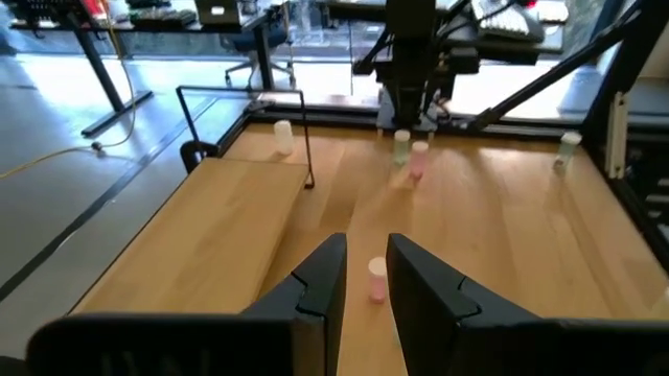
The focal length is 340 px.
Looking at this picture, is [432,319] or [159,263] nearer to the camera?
[432,319]

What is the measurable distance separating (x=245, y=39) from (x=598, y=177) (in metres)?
2.846

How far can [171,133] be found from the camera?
2.644 m

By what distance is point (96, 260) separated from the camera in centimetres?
164.9

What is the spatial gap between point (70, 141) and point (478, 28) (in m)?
2.946

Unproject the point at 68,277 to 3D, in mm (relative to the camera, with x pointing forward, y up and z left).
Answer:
(1577, -408, 1269)

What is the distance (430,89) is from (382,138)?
200 mm

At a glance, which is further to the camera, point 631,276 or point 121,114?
point 121,114

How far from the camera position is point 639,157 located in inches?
26.43

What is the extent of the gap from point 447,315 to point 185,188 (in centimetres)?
55.0

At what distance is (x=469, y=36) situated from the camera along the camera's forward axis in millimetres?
1036

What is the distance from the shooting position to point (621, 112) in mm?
604

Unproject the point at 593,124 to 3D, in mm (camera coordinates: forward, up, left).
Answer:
(656, 130, -501)

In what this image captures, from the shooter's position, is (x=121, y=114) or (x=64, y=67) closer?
(x=121, y=114)

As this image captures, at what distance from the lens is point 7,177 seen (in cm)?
226.0

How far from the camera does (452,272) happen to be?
0.248ft

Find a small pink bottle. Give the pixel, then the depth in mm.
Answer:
(376, 281), 394 mm

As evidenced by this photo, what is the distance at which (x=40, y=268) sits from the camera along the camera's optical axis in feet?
5.342
